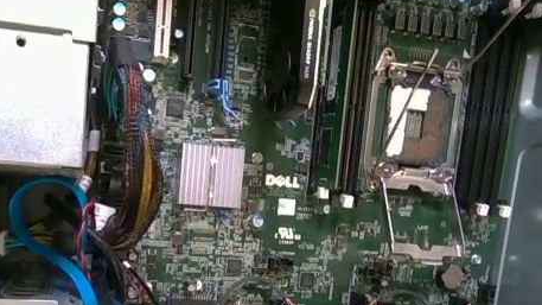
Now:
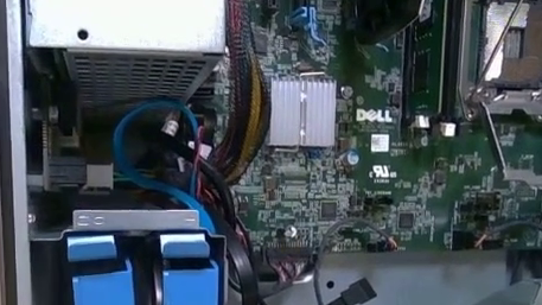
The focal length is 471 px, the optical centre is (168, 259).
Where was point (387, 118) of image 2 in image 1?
[294, 184]
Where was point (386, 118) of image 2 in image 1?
[293, 184]
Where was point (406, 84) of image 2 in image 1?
[314, 155]
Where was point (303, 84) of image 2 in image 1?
[213, 150]
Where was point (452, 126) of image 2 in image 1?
[351, 198]
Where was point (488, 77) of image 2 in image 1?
[389, 153]
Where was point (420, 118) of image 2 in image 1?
[321, 189]
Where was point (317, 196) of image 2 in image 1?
[223, 253]
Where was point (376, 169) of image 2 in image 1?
[281, 230]
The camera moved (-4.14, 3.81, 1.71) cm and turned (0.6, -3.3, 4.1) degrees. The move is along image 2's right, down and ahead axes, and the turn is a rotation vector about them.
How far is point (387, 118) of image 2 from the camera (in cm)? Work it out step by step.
Match in image 1: (294, 184)
Lens distortion: small
Without the rotation = (294, 184) rotated by (-0.6, 3.3, -4.1) degrees = (318, 178)
Shift in x = 318 - 387 = -69 px
Pixels from centre = 318 - 168 = 150 px
Depth = (focal length * move right - pixels from centre * move ahead) / shift = (471 * (-4.14) - 150 * 1.71) / (-69) = (-1949.94 - 256.5) / (-69) = -2206.44 / (-69) = 32.0 cm
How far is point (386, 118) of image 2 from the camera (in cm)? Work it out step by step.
Match in image 1: (293, 184)
Lens distortion: small
Without the rotation = (293, 184) rotated by (-0.6, 3.3, -4.1) degrees = (317, 178)
Shift in x = 317 - 386 = -69 px
Pixels from centre = 317 - 168 = 149 px
Depth = (focal length * move right - pixels from centre * move ahead) / shift = (471 * (-4.14) - 149 * 1.71) / (-69) = (-1949.94 - 254.79) / (-69) = -2204.73 / (-69) = 32.0 cm
